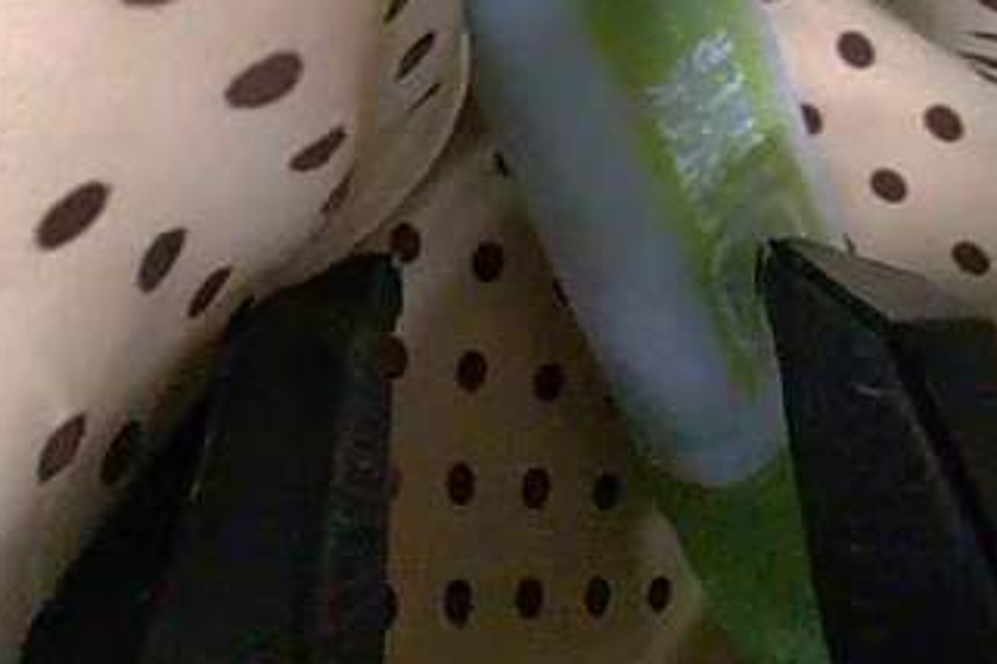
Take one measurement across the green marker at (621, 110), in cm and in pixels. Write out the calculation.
Physical size ≈ 2.5 cm
Edges: (504, 148), (777, 62)
Apparent size = √((777 - 504)² + (148 - 62)²) = 286 px
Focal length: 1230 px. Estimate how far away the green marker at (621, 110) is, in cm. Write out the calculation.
Distance = focal length × physical size / apparent size = 1230 × 2.5 / 286 = 10.8 cm
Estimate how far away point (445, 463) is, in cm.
11.8
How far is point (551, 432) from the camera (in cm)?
12.5
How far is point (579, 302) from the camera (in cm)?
11.4
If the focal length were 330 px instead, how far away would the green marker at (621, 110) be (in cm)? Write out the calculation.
Distance = focal length × physical size / apparent size = 330 × 2.5 / 286 = 2.9 cm
